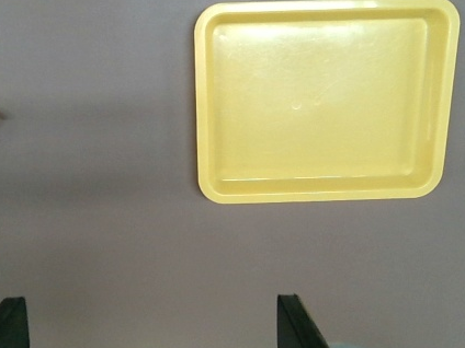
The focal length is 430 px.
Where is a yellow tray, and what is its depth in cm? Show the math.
Position in the image: (324, 95)
Endpoints: (197, 104), (451, 96)
Apparent span = √((451 − 197)² + (104 − 96)²) = 254 px
Actual span ≈ 33.4 cm
Distance from the camera = focal length × actual span / apparent span = 430 × 33.4 / 254 = 56.5 cm
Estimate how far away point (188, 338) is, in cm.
66.4
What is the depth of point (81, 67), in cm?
56.7
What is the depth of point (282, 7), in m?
0.529
